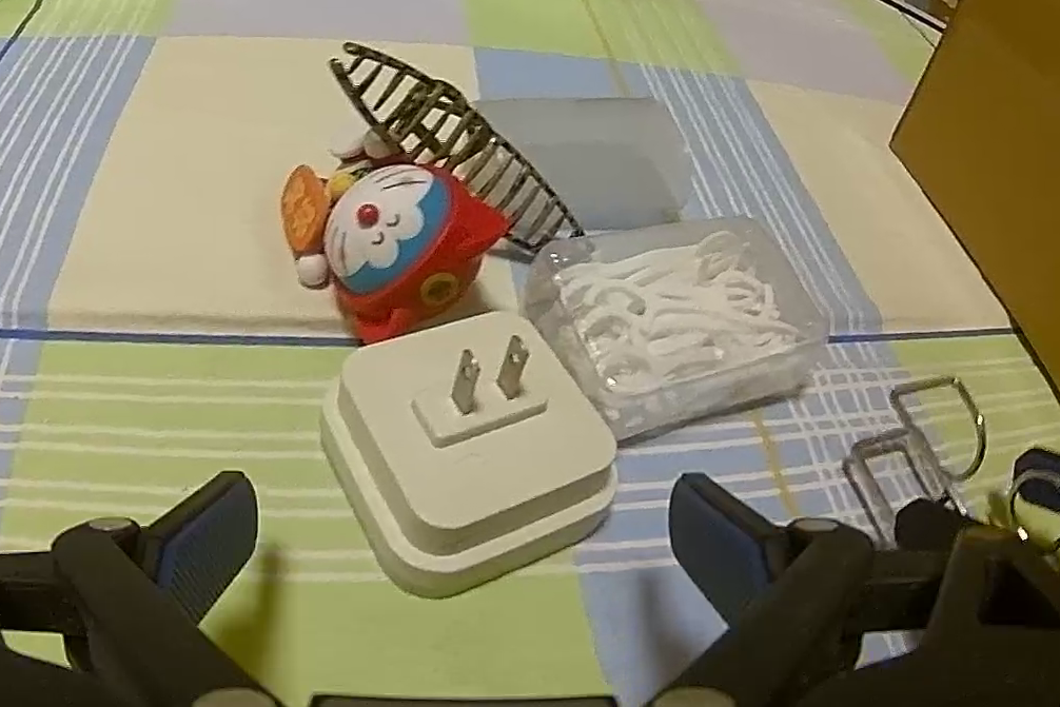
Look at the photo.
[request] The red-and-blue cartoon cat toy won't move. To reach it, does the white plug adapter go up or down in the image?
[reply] up
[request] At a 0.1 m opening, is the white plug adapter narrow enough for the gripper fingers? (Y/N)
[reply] Y
